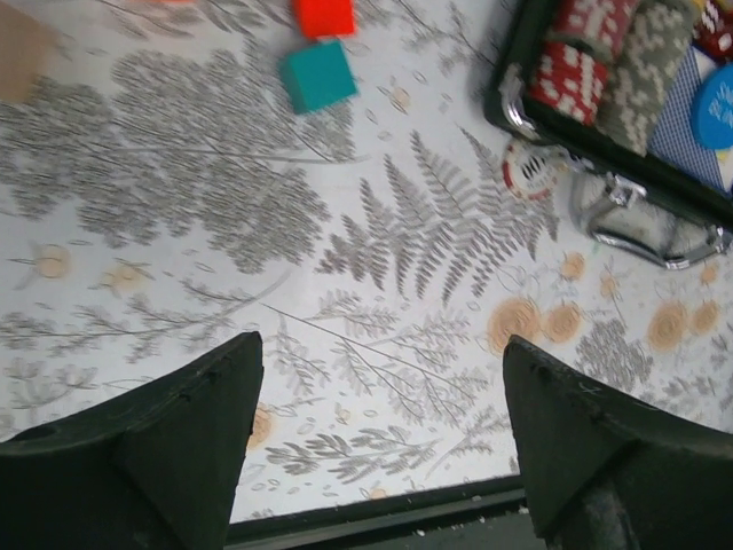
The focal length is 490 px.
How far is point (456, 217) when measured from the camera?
0.923ft

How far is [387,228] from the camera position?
268 mm

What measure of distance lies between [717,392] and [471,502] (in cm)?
25.1

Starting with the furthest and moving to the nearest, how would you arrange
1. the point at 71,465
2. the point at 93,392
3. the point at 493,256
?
the point at 493,256 > the point at 93,392 > the point at 71,465

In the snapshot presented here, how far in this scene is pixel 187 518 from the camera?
0.096 m

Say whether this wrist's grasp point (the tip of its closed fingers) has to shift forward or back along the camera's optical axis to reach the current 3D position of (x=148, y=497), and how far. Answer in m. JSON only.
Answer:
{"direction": "back", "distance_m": 0.069}

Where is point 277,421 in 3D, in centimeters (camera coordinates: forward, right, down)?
(27.5, -4.9, 8.1)

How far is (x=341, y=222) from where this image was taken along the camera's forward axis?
259 millimetres

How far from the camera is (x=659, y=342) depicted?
37.0 centimetres

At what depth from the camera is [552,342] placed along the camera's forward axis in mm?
331

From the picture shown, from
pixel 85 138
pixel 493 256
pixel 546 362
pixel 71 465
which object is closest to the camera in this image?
pixel 71 465

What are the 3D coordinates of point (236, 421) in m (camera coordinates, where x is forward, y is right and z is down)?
(0.124, -0.032, 0.037)

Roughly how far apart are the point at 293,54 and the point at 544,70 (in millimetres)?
121

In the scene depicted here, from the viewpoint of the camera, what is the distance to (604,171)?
27.0 centimetres

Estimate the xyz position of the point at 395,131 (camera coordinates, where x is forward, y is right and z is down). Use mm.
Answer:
(256, 16, -75)

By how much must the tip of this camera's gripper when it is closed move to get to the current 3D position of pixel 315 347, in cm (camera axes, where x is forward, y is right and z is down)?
(12.3, -3.1, 2.0)

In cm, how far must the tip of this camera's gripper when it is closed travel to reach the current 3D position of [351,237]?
12.1

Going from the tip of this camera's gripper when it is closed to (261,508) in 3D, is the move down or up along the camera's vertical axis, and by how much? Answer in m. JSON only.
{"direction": "down", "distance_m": 0.115}

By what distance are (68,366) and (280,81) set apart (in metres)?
0.164

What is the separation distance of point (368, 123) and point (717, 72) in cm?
21.1

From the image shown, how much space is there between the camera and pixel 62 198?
0.703ft

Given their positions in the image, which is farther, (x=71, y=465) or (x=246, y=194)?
(x=246, y=194)

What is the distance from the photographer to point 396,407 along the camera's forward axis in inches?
11.84

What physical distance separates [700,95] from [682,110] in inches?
0.51

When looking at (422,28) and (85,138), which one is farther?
(422,28)

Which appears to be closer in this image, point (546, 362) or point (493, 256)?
point (546, 362)

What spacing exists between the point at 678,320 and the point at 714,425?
0.435ft
